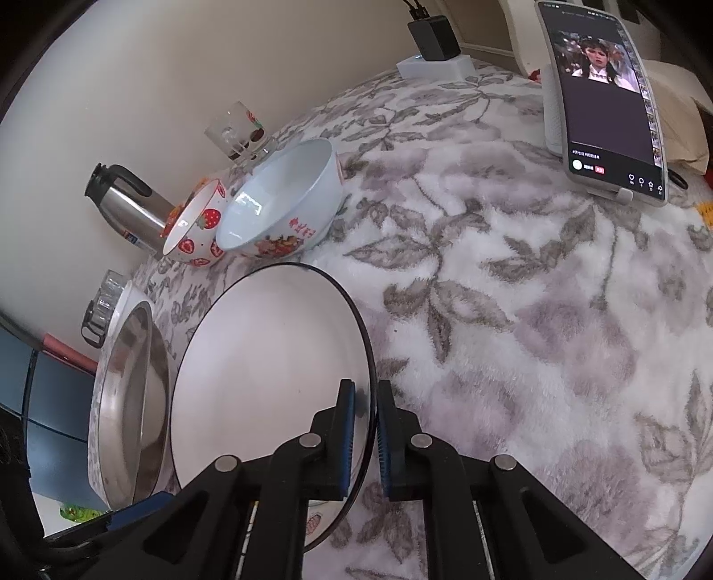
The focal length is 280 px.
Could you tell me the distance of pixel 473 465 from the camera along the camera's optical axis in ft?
0.226

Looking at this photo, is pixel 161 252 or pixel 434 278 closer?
pixel 434 278

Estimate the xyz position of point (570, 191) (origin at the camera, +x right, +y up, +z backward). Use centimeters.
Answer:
(12.7, 7.5, -11.8)

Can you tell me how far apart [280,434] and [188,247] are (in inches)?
8.73

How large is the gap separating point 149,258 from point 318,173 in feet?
2.242

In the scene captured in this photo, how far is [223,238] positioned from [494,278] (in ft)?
0.624

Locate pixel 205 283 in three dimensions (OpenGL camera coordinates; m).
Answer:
(-0.185, 0.036, -0.286)

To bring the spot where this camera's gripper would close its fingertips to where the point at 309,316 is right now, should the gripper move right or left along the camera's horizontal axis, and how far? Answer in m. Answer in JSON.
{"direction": "left", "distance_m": 0.032}

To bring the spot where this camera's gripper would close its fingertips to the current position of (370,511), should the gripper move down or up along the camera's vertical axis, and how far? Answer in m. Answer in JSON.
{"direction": "down", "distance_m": 0.057}

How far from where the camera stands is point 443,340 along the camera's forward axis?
12.6cm

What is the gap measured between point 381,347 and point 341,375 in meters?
0.025

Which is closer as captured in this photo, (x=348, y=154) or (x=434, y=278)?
(x=434, y=278)

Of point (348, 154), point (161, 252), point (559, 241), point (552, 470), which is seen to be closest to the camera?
point (552, 470)

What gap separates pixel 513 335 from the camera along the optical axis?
11.0 centimetres

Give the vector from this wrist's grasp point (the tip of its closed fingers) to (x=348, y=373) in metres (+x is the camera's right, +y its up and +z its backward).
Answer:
(-0.008, 0.007, -0.006)

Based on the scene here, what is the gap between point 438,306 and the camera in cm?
13.5

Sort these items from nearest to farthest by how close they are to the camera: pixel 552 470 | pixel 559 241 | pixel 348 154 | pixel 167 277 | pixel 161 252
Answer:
pixel 552 470
pixel 559 241
pixel 348 154
pixel 167 277
pixel 161 252

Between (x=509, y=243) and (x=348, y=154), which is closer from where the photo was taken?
(x=509, y=243)

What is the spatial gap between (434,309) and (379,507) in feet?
0.333

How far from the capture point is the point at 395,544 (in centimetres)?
9.3

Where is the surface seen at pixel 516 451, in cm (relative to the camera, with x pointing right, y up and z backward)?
(6.4, -5.6, -8.9)

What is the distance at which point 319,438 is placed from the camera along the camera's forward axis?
0.259 ft

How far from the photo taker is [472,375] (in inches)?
4.44

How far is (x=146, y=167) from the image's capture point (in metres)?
0.440

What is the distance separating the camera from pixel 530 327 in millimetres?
107

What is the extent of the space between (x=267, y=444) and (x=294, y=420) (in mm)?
27

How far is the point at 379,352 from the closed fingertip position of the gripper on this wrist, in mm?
22
